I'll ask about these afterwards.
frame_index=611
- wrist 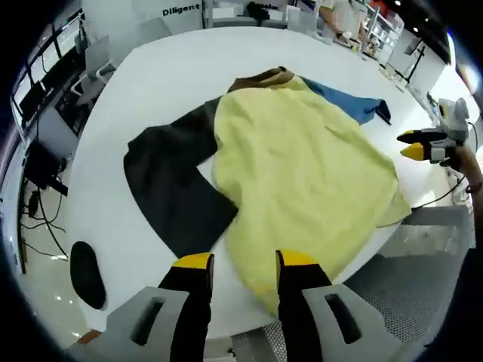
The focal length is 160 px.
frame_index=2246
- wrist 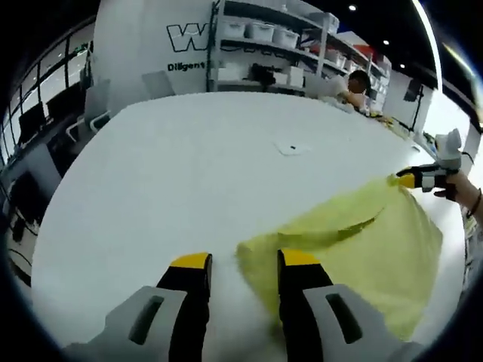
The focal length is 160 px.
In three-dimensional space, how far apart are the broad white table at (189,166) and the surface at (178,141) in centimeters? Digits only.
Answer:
9
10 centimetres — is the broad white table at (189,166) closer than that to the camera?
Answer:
no
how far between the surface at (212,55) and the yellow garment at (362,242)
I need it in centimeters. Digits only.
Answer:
248
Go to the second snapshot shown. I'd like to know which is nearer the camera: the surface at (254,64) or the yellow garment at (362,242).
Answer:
yellow garment at (362,242)
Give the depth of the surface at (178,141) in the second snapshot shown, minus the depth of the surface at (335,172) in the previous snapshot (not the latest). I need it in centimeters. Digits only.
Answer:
6
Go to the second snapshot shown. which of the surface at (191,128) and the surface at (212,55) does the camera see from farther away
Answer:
surface at (212,55)
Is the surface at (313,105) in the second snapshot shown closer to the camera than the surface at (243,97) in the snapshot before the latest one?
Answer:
no
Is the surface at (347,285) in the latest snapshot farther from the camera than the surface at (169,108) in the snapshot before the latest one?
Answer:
no
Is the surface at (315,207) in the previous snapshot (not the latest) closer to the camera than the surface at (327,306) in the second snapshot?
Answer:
no
